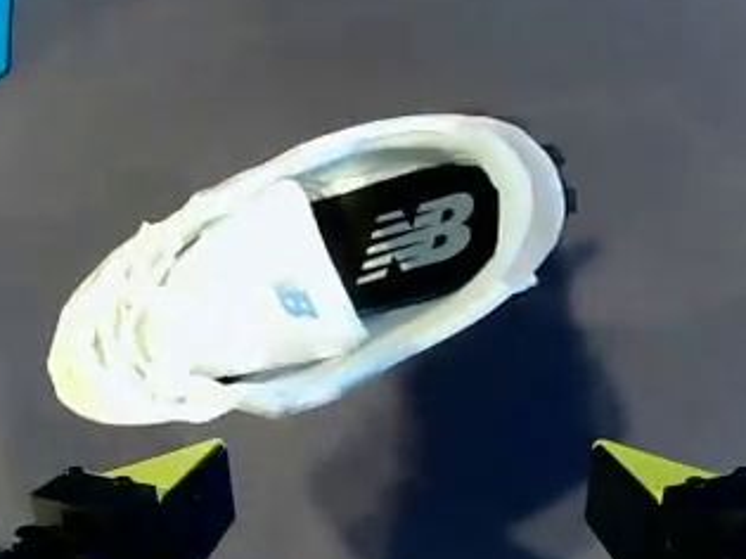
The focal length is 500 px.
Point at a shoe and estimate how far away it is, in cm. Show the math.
Pixel: (299, 271)
Edge pixels: (253, 166), (357, 384)
Span in pixels = sqrt((357 - 253)^2 + (384 - 166)^2) = 242 px
Real span: about 9.2 cm
Distance = focal length * real span / span in pixels = 500 * 9.2 / 242 = 19.0 cm
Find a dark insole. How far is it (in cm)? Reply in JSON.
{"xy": [413, 235], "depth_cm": 22.2}
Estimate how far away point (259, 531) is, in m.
0.28
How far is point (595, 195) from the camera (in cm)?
26.1
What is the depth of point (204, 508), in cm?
8.4
